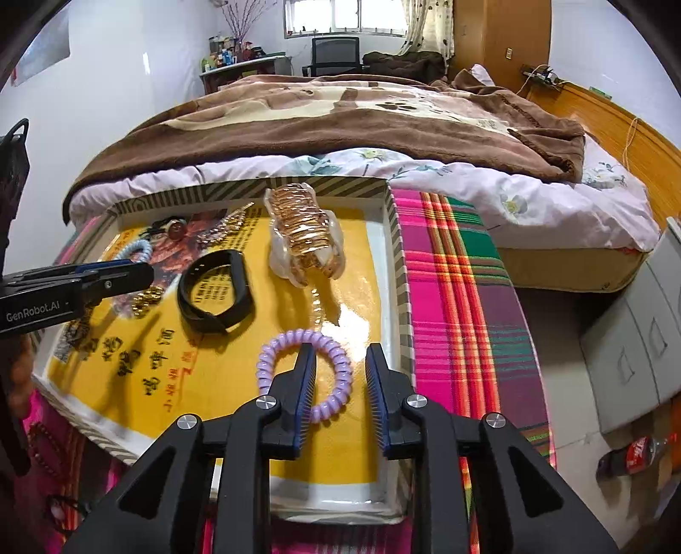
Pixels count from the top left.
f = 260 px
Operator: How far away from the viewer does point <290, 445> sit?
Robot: It's 6.5 cm away.
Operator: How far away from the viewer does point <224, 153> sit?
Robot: It's 45.6 cm away.
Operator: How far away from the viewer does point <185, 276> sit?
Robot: It's 16.4 cm away.
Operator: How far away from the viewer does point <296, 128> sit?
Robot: It's 53.2 cm away.
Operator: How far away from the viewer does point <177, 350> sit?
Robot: It's 14.3 cm away.
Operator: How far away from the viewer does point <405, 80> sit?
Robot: It's 125.6 cm away.
